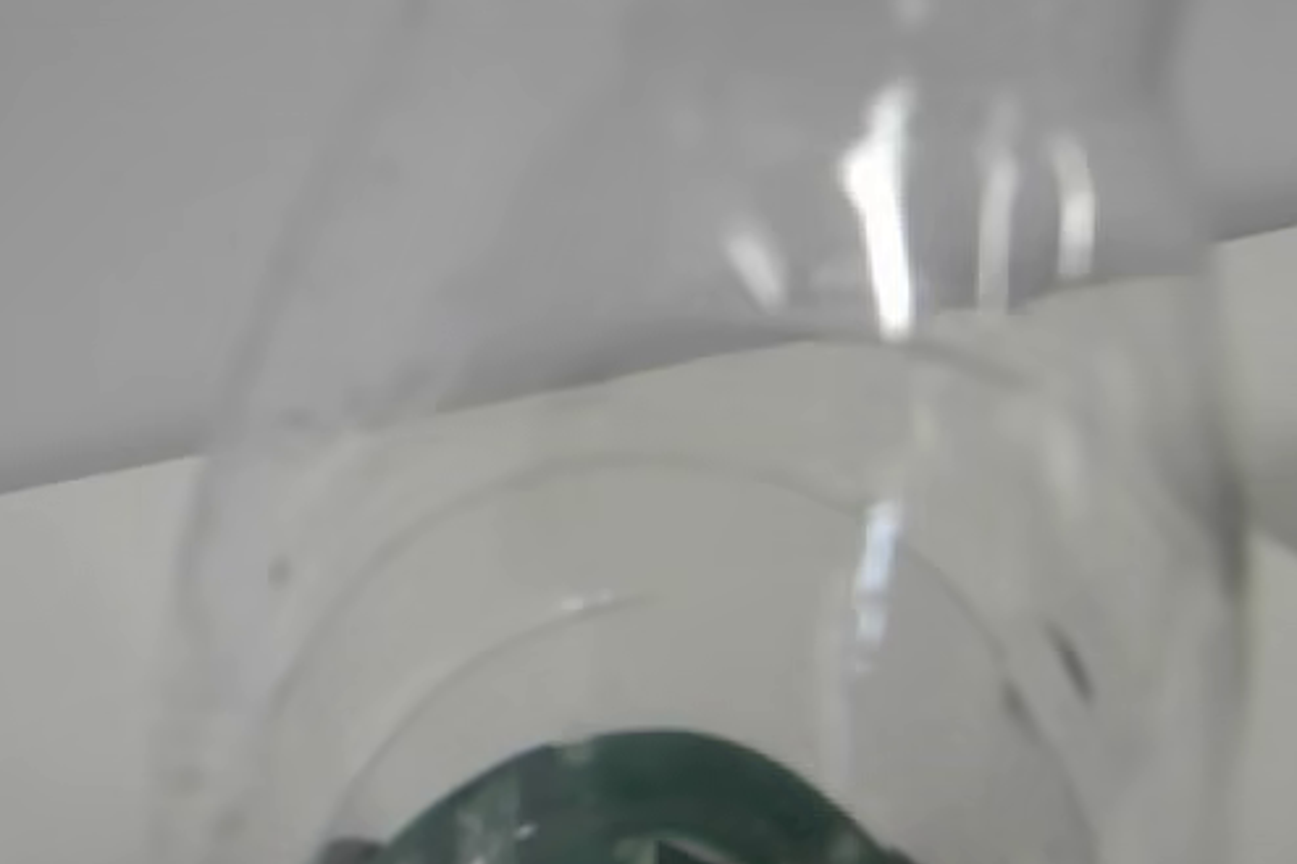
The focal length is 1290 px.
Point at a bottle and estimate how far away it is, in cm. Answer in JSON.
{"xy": [704, 699], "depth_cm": 23.7}
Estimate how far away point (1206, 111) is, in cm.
47.5
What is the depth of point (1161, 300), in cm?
42.1
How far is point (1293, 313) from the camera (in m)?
0.417
